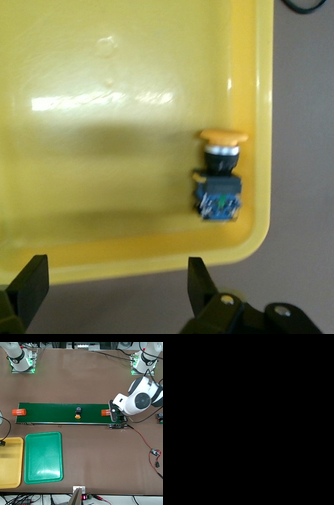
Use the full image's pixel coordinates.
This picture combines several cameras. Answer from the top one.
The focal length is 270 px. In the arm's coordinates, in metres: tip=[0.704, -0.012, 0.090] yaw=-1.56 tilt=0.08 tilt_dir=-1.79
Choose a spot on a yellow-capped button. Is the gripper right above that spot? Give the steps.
Yellow-capped button: at (218, 175)
Spot straight below the gripper: (117, 217)
Gap right in the image ~ 0.087 m
Gap up in the image ~ 0.042 m
Image right, in the arm's axes = (cos(yaw), sin(yaw)) = (cos(-1.56), sin(-1.56)) = (0.011, -1.000)
Image up, in the arm's axes = (-sin(yaw), cos(yaw)) = (1.000, 0.011)
Move = gap right * image right + gap up * image up = 0.087 * (0.011, -1.000) + 0.042 * (1.000, 0.011) = (0.043, -0.087) m
New position = tip + move = (0.704, -0.012) + (0.043, -0.087) = (0.747, -0.099) m
Length of the move = sqrt(0.043**2 + (-0.087)**2) = 0.097 m
Lined up (within 0.02 m)? 0.097 >= 0.02, so no
